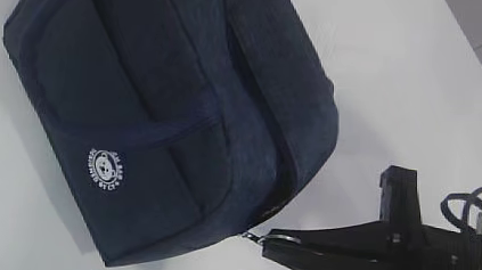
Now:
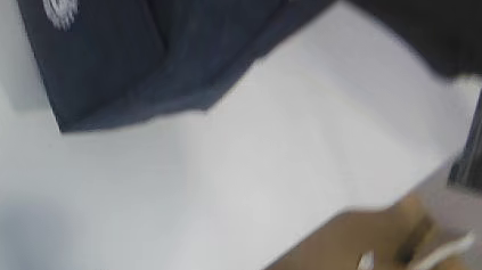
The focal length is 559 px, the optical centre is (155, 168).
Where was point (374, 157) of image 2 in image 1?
out of view
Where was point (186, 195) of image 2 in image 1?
out of view
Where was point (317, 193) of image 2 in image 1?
out of view
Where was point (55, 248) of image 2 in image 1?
out of view
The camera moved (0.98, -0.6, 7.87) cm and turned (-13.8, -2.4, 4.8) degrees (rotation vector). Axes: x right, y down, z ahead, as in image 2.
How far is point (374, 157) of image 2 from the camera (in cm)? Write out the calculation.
Same point in image 1: out of view, so can't triangulate
Estimated depth ≈ 48.2 cm
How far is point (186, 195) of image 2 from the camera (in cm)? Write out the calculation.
Same point in image 1: out of view, so can't triangulate
Estimated depth ≈ 42.0 cm
